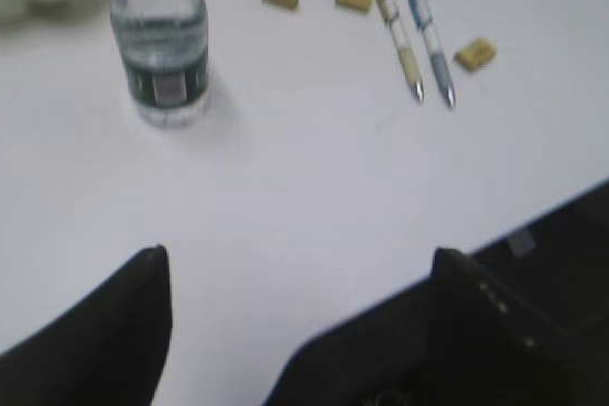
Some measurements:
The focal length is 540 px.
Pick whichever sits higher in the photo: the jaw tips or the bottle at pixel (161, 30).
the bottle at pixel (161, 30)
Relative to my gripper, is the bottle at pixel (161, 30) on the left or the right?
left
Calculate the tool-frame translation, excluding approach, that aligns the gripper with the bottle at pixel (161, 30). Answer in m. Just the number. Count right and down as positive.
(-0.076, -0.023)
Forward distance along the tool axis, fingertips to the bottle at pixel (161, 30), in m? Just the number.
0.216
